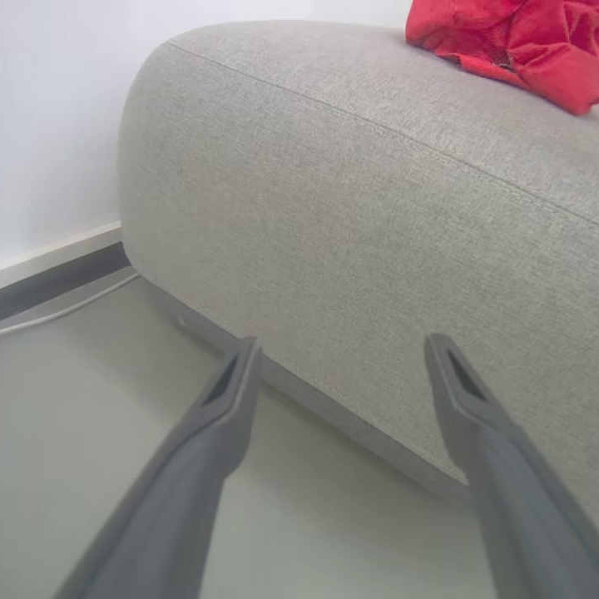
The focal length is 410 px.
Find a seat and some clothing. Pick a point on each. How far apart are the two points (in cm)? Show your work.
Seat: at (442, 233), depth ≈ 24.2 cm
Clothing: at (524, 42), depth ≈ 30.3 cm
Offset across the image ≈ 17.7 cm
Depth offset = 30.3 - 24.2 = 6.1 cm
Straight-line distance = √(offset across the image² + depth offset²) = √(17.7² + 6.1²) = 18.7 cm
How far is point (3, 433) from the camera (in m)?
0.359
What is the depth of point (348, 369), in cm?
30.9
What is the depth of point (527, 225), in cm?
22.9
